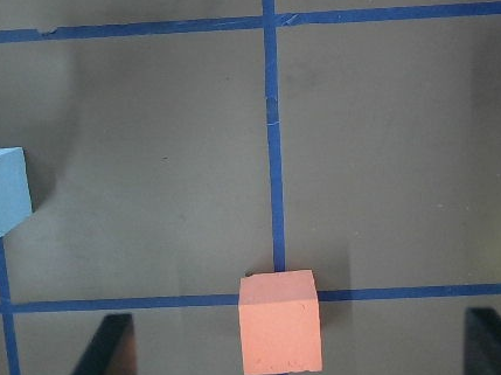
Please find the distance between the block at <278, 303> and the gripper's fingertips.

0.26 m

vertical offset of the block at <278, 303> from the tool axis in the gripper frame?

0.10 m down

